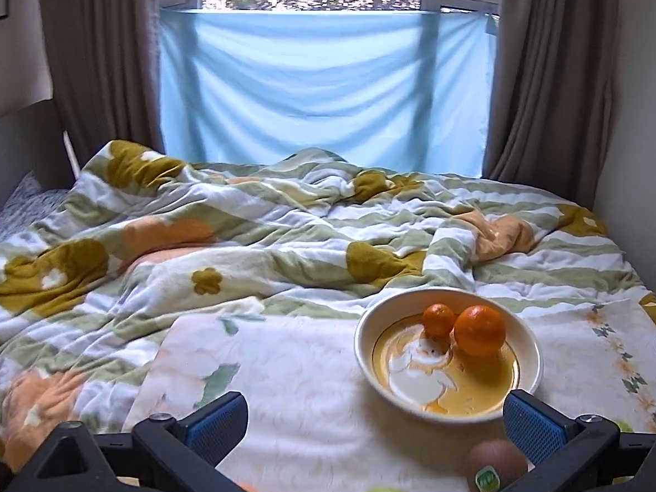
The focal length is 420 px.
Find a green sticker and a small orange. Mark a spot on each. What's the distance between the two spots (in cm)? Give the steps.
Green sticker: at (487, 482), depth ≈ 29.2 cm
Small orange: at (438, 320), depth ≈ 44.8 cm
Offset across the image ≈ 12.1 cm
Depth offset = 44.8 - 29.2 = 15.6 cm
Straight-line distance = sqrt(offset across the image^2 + depth offset^2) = sqrt(12.1^2 + 15.6^2) = 19.7 cm
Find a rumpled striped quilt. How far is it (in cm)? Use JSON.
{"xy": [263, 246], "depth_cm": 91.7}
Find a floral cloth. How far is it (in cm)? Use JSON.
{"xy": [308, 386], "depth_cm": 40.5}
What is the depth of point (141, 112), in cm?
122.4
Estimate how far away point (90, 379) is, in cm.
59.8
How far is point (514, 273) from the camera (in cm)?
93.3
